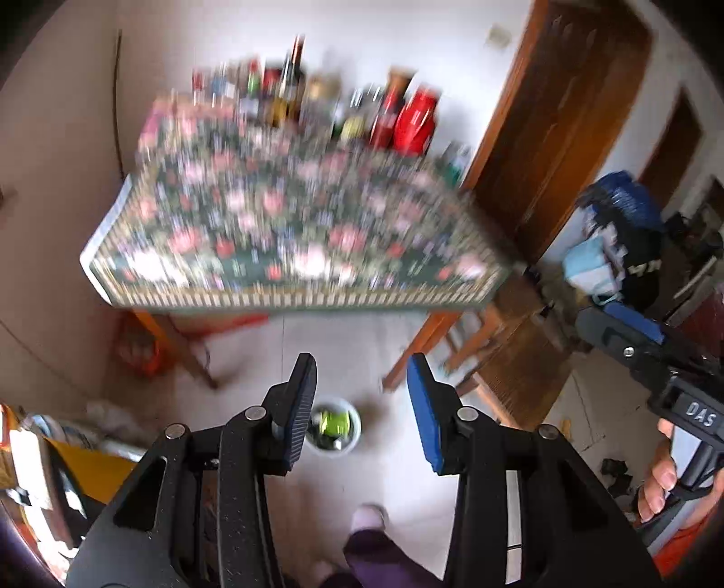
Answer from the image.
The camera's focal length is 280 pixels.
pixel of the table: (290, 226)
the spot at (464, 198) observed depth (inches): 24
floor (x, y): (241, 369)
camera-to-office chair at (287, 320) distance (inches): Office chair not visible
